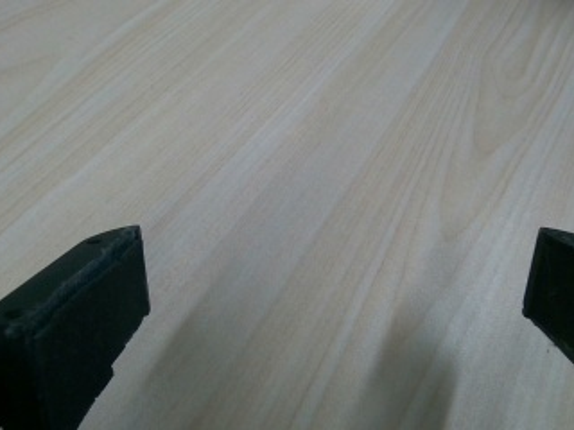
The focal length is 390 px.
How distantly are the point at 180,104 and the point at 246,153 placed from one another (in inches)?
1.37

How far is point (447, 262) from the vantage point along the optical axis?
12.7cm

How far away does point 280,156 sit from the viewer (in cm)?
14.4

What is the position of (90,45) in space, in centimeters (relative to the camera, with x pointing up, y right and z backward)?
(7.1, -8.2, -16.6)

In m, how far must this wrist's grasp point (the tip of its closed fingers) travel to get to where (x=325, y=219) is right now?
0.02

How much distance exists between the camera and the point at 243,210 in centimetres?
13.2

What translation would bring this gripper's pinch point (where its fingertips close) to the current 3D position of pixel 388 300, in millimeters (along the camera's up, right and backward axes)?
(-19, 18, -7)

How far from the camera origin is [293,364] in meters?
0.11

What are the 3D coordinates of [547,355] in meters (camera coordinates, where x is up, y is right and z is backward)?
(-0.043, 0.079, -0.114)

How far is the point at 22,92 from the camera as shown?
15.2 centimetres

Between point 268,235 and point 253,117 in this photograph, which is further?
point 253,117

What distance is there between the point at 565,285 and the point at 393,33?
0.15 m

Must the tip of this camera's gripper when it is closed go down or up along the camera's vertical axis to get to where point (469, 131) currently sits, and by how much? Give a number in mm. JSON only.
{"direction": "up", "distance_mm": 41}

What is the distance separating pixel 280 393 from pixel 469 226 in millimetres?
84

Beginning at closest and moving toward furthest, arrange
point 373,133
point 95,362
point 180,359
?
point 95,362 → point 180,359 → point 373,133

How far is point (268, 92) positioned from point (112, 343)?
4.54 inches

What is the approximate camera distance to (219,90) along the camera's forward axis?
15.8 cm

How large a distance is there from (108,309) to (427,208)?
0.349 ft

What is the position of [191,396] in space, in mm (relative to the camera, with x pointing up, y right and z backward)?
(-49, -26, -105)

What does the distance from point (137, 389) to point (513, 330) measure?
111 millimetres

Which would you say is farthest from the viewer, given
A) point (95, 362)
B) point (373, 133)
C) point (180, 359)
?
point (373, 133)

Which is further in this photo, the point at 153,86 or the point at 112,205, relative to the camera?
the point at 153,86

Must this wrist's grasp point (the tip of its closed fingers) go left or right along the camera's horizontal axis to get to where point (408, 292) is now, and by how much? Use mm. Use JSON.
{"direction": "right", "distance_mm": 24}

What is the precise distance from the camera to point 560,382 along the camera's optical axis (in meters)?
0.11

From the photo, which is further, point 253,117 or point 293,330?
point 253,117

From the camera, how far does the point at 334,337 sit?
0.11 m

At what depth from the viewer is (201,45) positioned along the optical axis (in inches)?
6.68
